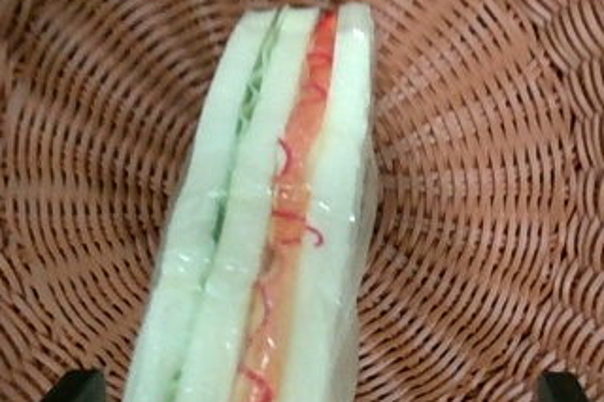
- pointing line of jaws within 5 cm of the sandwich at (261,272)
Yes or no?
- Yes
- The basket at (529,63) within 20 cm of the fingers' ends? Yes or no?
- Yes
- how far ahead of the gripper tips is the sandwich at (261,272) along its axis
- 2.8 cm
